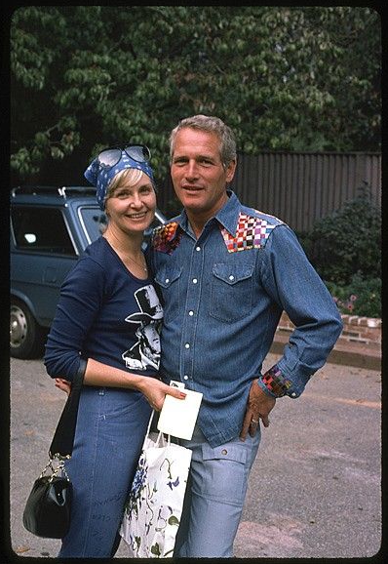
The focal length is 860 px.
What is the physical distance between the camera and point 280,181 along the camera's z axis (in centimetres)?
1338

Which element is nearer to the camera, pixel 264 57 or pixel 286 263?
pixel 286 263

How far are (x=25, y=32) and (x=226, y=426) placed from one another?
7776 mm

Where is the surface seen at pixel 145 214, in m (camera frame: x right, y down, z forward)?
(-0.15, -0.20, 2.59)

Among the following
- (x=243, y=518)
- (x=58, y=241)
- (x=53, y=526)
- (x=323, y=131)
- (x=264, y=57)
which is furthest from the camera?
(x=323, y=131)

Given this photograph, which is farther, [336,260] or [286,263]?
[336,260]

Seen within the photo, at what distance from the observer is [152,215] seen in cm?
262

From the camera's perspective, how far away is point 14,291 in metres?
8.05

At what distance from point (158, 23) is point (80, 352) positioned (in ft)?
25.2

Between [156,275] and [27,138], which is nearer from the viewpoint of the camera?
[156,275]

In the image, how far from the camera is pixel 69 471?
8.42 ft

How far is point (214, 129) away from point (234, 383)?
2.51 feet

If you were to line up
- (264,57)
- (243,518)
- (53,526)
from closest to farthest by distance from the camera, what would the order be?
1. (53,526)
2. (243,518)
3. (264,57)

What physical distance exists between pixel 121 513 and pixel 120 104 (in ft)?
25.3

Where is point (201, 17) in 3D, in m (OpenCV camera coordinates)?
(0.08, -3.05, 9.87)

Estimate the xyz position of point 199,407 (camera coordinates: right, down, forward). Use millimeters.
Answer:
(16, 371, 2535)

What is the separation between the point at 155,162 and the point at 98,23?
5.43 ft

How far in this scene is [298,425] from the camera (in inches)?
248

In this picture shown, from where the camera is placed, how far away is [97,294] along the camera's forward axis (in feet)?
8.26

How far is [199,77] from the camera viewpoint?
10136mm

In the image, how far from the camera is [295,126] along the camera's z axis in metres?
11.1

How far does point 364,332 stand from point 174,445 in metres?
6.71

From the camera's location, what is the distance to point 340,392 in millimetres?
7424
